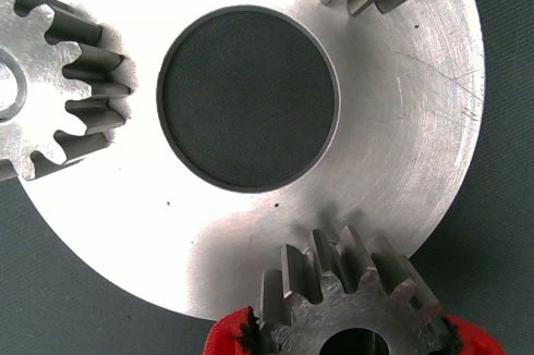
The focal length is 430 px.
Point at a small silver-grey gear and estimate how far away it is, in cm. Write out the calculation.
Pixel: (341, 302)
Edge pixels: (262, 327), (447, 334)
Apparent span = √((447 - 262)² + (334 - 327)²) = 185 px
Real span ≈ 3.8 cm
Distance = focal length × real span / apparent span = 430 × 3.8 / 185 = 8.8 cm
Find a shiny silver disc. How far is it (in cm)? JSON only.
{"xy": [183, 242], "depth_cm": 12.6}
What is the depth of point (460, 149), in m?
0.127
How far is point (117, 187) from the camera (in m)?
0.118
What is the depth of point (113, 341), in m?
0.140
